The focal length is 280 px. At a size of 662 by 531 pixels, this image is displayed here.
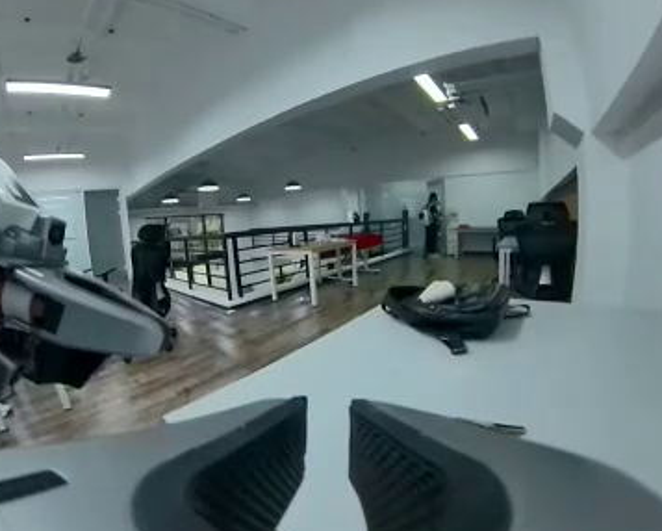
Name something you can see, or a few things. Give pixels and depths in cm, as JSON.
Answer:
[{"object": "black bag", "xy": [449, 309], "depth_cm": 67.3}]

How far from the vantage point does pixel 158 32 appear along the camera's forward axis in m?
2.471

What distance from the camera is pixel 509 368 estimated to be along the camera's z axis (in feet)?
1.622

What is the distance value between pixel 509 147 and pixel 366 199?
3048mm

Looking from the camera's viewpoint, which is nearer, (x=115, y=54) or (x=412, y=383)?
(x=412, y=383)

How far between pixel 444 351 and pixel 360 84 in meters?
2.138

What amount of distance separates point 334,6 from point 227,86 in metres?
1.642

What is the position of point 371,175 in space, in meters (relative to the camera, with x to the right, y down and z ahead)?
(0.775, -1.711, 5.117)

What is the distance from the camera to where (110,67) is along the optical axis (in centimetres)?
285.6

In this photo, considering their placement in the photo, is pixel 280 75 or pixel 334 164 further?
pixel 334 164

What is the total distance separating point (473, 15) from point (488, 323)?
78.84 inches

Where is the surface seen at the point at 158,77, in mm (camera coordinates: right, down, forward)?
(-2670, -2898, 3410)

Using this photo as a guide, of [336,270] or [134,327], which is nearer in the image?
[134,327]

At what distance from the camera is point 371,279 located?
15.642ft

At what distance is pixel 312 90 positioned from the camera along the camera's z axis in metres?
2.215

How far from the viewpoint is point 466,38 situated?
1410 millimetres

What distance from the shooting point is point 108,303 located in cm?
15.0

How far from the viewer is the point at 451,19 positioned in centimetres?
142.9
